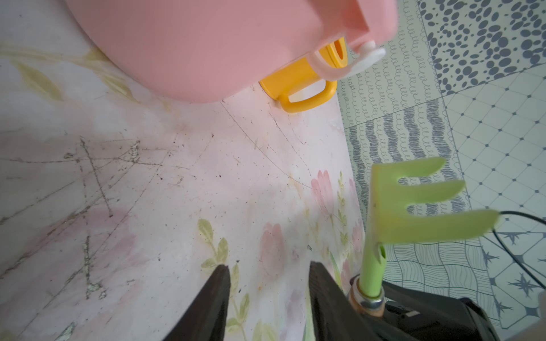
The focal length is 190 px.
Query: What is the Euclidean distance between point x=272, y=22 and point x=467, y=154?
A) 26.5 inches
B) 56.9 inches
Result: A
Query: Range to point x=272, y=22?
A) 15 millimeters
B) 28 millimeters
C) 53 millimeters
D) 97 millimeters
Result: D
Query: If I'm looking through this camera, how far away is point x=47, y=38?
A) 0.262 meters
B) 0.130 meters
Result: B
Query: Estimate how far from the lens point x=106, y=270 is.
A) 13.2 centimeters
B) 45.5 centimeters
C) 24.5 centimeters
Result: A
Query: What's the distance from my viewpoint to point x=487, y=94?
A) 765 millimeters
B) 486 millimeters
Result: B
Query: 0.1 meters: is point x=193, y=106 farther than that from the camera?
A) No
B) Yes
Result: B
